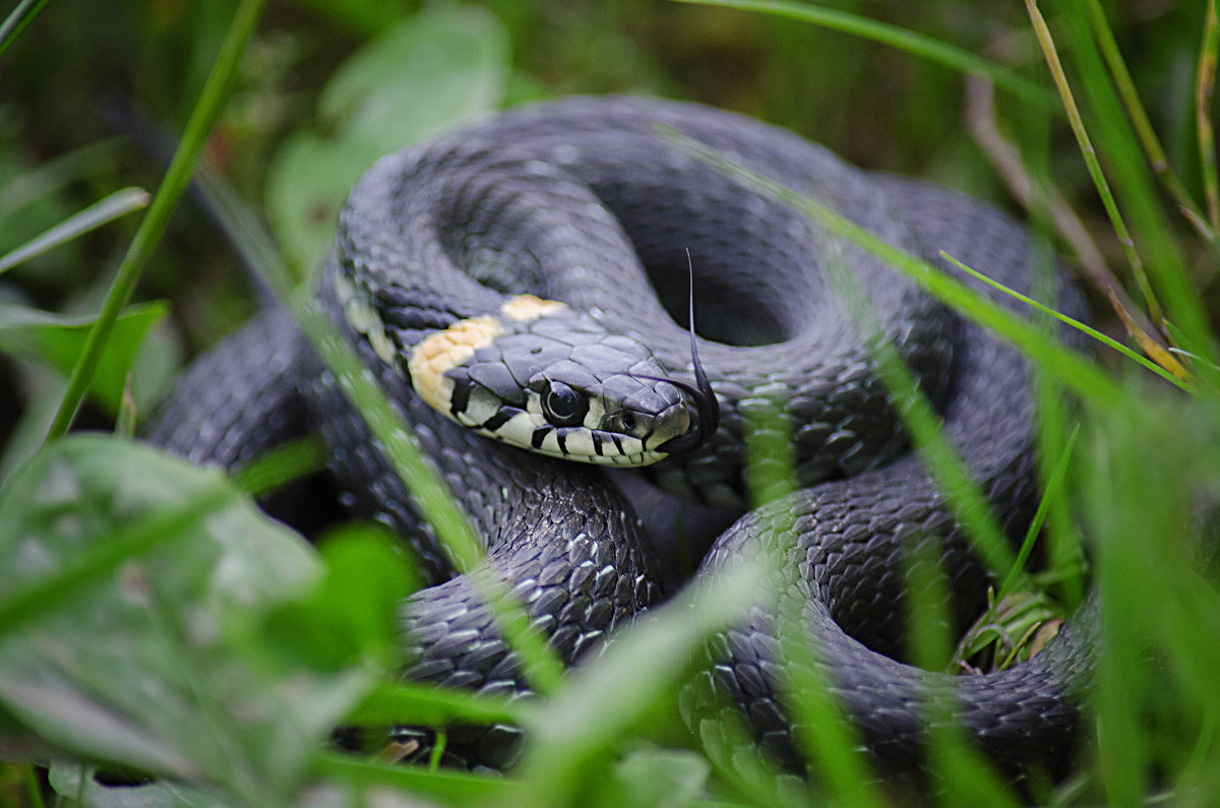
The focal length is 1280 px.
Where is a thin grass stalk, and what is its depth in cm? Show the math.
Pixel: (1075, 325)
Endpoints: (940, 254), (1192, 388)
Span in pixels = √((1192 − 940)² + (388 − 254)²) = 285 px
Real span ≈ 2.8 cm
Depth = focal length × real span / span in pixels = 1280 × 2.8 / 285 = 12.6 cm
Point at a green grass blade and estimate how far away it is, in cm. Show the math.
Pixel: (926, 277)
Endpoints: (663, 127), (1120, 394)
Span in pixels = √((1120 − 663)² + (394 − 127)²) = 529 px
Real span ≈ 5.0 cm
Depth = focal length × real span / span in pixels = 1280 × 5.0 / 529 = 12.1 cm
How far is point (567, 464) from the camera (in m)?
0.16
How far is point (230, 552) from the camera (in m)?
0.10
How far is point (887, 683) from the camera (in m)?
0.14
